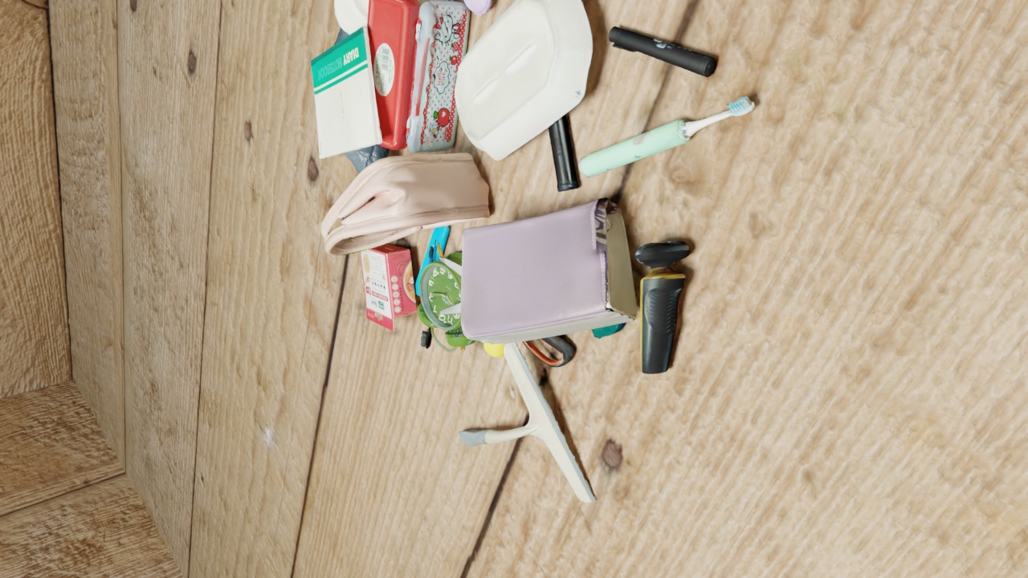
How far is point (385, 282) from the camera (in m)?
1.171
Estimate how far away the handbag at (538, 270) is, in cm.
87.8
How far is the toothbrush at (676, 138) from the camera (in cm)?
79.2
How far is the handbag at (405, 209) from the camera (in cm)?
101.3
